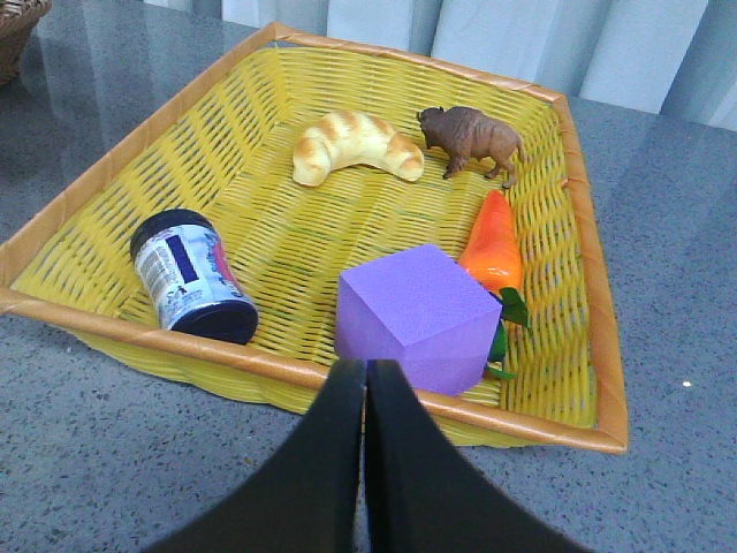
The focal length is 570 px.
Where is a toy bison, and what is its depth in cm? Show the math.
Location: (464, 131)
Opposite edges: (425, 137), (522, 153)
Apparent size = √((522 − 425)² + (153 − 137)²) = 98 px
True size ≈ 8.2 cm
Distance = focal length × true size ÷ apparent size = 570 × 8.2 ÷ 98 = 47.7 cm
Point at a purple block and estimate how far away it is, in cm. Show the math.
Location: (412, 310)
Opposite edges: (338, 291), (493, 336)
Apparent size = √((493 − 338)² + (336 − 291)²) = 161 px
True size ≈ 8.3 cm
Distance = focal length × true size ÷ apparent size = 570 × 8.3 ÷ 161 = 29.4 cm
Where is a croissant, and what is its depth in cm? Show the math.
Location: (347, 138)
Opposite edges: (293, 150), (413, 143)
Apparent size = √((413 − 293)² + (150 − 143)²) = 120 px
True size ≈ 10.2 cm
Distance = focal length × true size ÷ apparent size = 570 × 10.2 ÷ 120 = 48.5 cm
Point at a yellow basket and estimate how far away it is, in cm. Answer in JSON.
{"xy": [211, 154], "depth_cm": 41.1}
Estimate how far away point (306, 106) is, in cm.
53.0
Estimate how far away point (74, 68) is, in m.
0.558
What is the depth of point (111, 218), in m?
0.313
